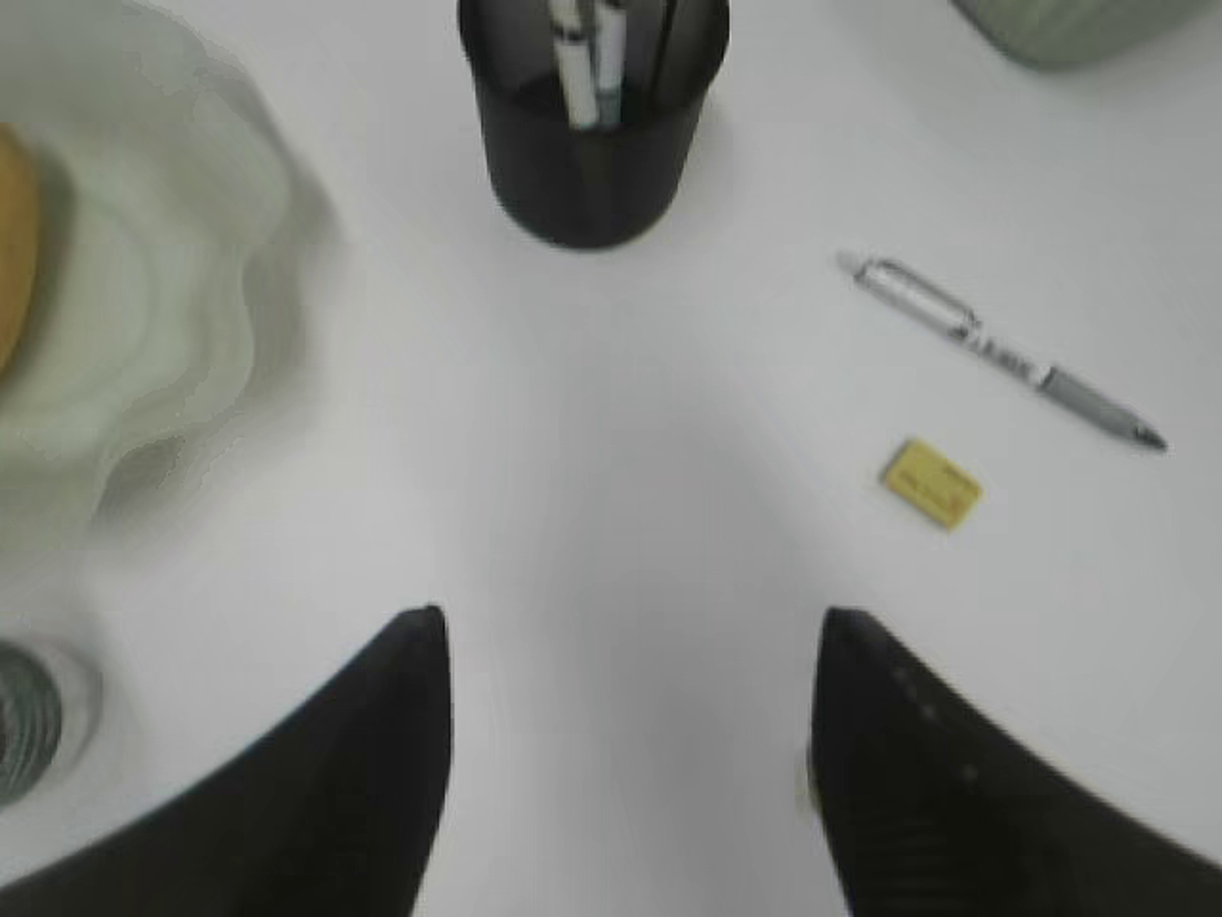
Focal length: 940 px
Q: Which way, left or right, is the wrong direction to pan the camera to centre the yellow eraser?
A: left
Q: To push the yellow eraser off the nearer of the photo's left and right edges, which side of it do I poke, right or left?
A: left
